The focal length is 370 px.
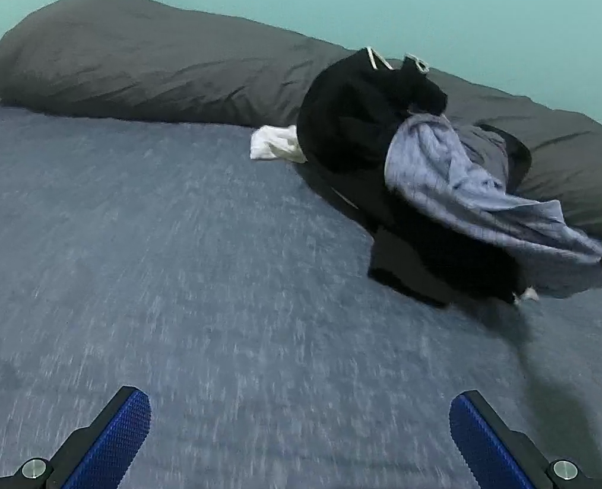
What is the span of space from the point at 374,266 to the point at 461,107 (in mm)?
500

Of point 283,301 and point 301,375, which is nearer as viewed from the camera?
point 301,375

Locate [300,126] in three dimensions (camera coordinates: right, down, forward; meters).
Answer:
(-0.001, -0.183, 0.548)

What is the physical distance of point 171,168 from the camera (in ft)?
1.730

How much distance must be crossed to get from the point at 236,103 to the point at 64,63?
37.2cm

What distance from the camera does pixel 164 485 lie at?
8.07 inches

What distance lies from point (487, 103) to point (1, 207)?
959 mm

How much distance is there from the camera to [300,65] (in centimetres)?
64.3

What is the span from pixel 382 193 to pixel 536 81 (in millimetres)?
784

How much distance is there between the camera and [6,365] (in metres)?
0.232

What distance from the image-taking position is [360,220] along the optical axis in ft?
1.733

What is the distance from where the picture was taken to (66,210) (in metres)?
0.407

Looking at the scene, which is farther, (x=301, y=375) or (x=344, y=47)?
(x=344, y=47)

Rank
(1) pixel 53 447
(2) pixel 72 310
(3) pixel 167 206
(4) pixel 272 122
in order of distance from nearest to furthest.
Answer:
1. (1) pixel 53 447
2. (2) pixel 72 310
3. (3) pixel 167 206
4. (4) pixel 272 122

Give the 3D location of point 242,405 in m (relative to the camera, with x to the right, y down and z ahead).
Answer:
(-0.048, 0.129, 0.274)

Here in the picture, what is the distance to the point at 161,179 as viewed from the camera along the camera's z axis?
0.499 meters

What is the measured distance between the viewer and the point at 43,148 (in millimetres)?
511

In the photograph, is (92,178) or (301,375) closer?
(301,375)

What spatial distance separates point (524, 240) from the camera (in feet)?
1.044

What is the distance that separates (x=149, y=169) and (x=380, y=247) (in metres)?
0.354

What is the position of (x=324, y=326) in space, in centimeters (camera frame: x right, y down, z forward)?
(2.4, 8.2, 36.2)

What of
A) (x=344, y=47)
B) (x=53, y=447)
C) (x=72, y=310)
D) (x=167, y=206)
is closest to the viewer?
(x=53, y=447)

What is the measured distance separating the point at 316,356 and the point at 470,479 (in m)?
0.190
